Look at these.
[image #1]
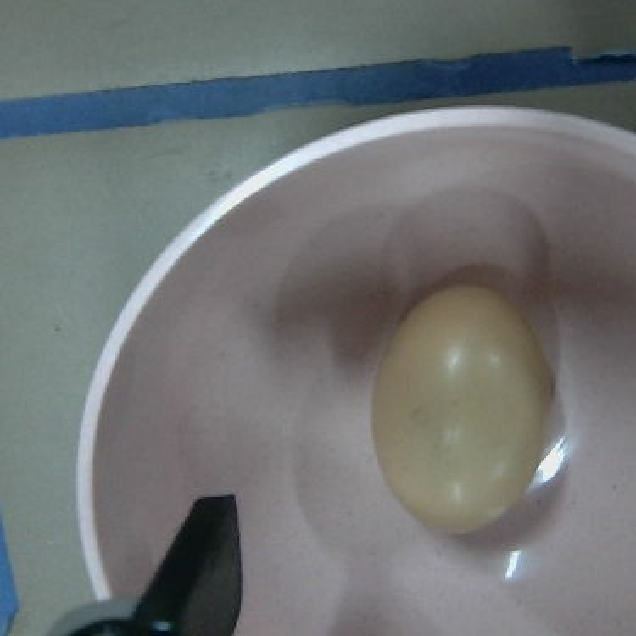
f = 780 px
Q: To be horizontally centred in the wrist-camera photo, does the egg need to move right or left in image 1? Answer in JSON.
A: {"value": "left"}
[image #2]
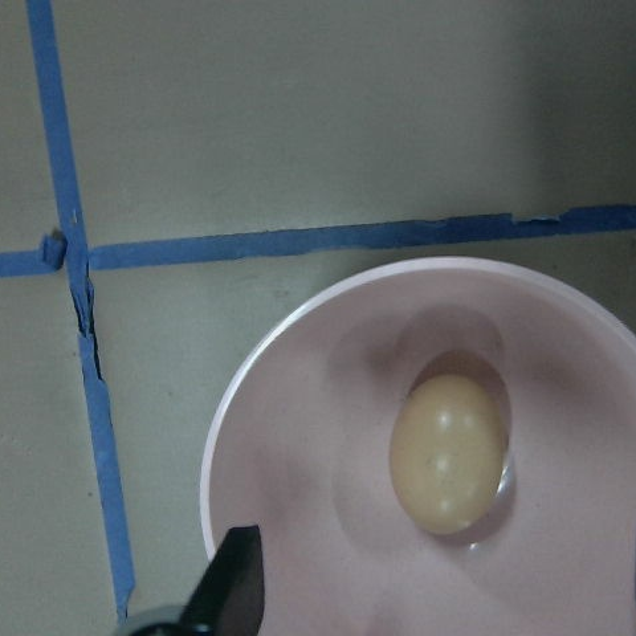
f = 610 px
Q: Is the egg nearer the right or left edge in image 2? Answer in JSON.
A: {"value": "right"}
